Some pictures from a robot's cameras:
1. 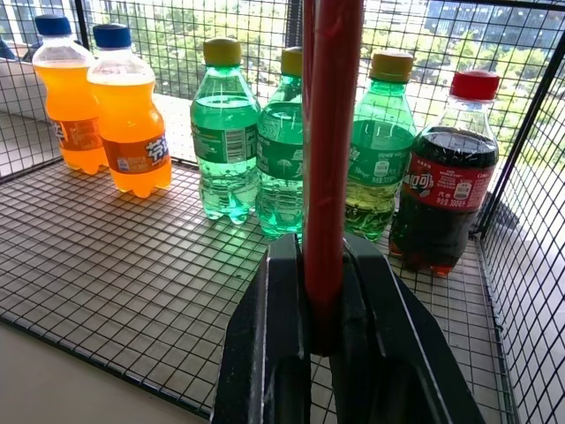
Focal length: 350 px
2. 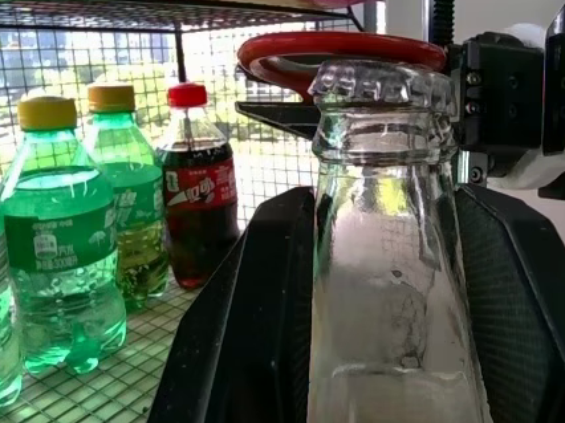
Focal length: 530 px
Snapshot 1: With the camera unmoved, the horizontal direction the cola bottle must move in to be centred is left.
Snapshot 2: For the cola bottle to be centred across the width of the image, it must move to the right.
